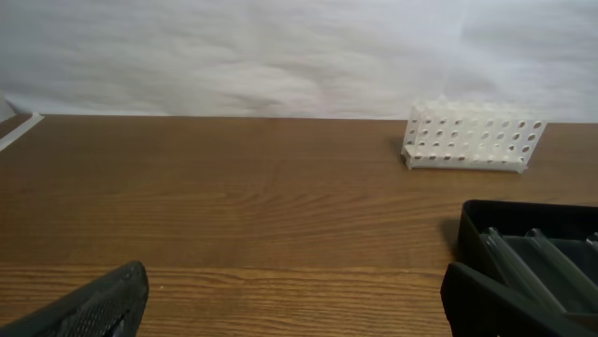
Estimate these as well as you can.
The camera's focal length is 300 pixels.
**Question:** From the jaws, how far left or right is the white perforated plastic test-tube rack near [463, 135], in cm?
**Answer:** 22.9 centimeters right

**Question:** How far should I advance the hand so its fingertips are level with the white perforated plastic test-tube rack near [463, 135], in cm?
**Answer:** around 36.3 centimeters

